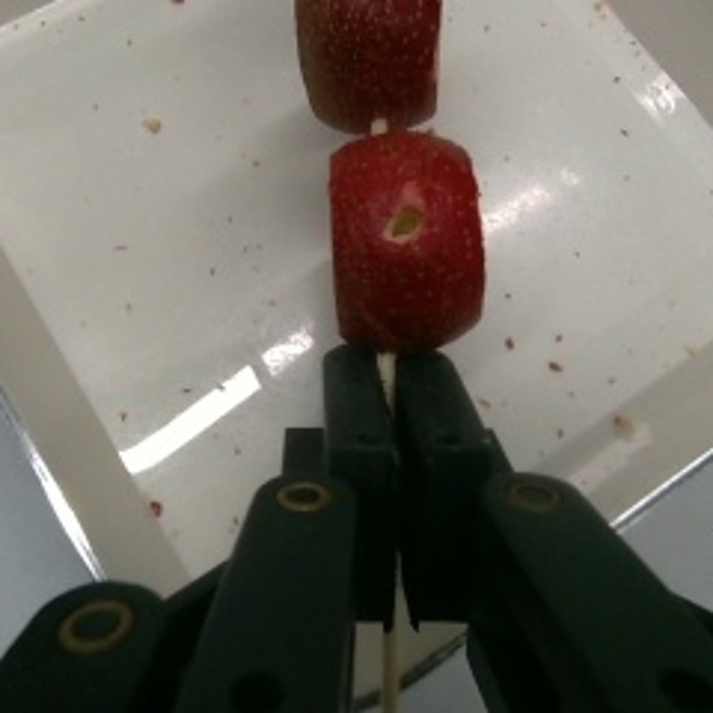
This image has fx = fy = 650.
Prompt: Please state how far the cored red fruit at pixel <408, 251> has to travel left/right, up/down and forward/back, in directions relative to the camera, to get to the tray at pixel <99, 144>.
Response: left by 5.3 centimeters, up by 2.8 centimeters, forward by 4.5 centimeters

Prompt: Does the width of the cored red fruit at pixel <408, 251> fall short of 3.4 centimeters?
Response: yep

